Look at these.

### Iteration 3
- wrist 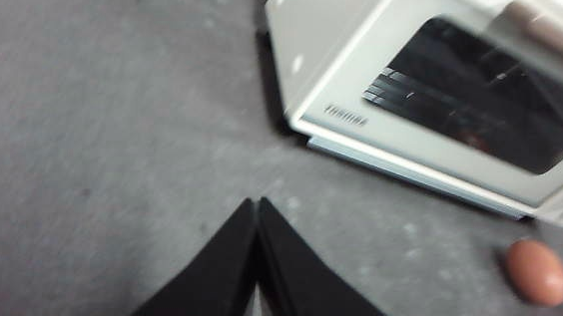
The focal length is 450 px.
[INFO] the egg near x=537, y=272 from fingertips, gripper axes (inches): right 9.7, down 8.3, forward 8.5

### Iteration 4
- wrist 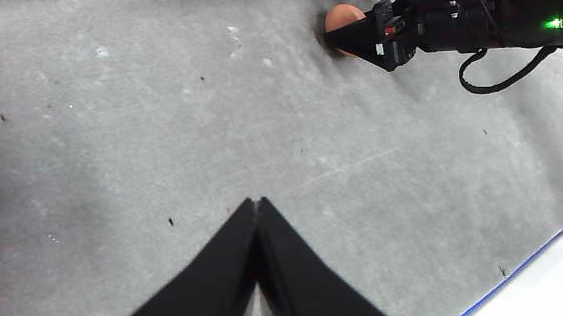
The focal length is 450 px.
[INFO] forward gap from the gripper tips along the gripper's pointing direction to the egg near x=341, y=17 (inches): 13.9
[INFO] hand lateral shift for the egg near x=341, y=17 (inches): right 3.3
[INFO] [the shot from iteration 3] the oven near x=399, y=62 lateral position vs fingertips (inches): right 4.2
